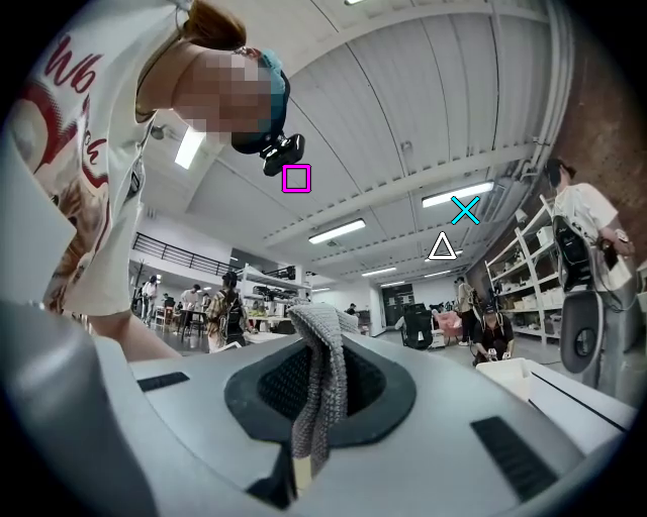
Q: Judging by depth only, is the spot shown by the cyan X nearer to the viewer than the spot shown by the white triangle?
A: Yes
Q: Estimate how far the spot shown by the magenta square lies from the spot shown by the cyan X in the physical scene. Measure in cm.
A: 369
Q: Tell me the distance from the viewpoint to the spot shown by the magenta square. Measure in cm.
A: 215
